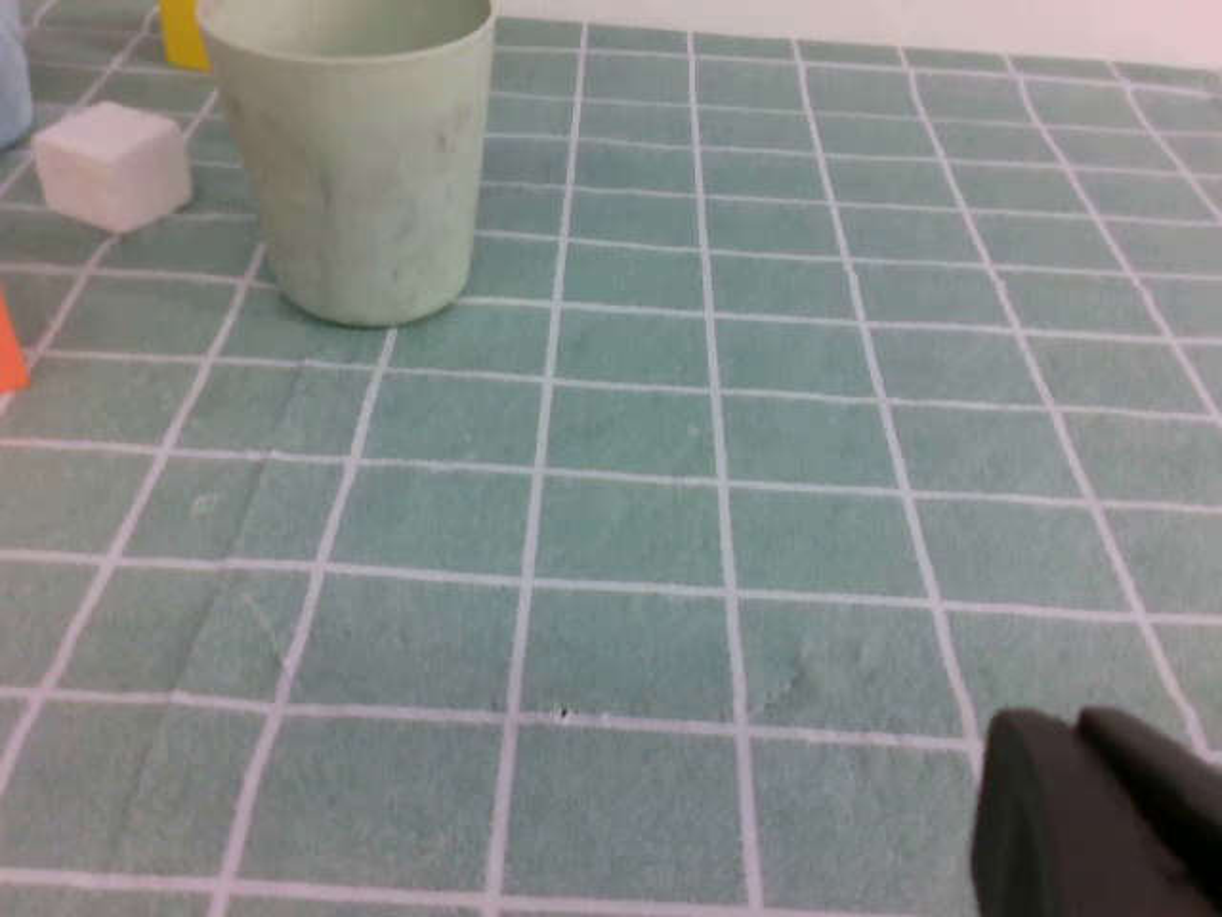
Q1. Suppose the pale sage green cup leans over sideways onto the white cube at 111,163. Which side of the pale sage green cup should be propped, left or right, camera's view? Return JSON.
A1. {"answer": "left"}

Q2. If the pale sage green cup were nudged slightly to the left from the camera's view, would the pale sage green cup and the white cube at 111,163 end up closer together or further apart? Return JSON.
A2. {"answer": "closer together"}

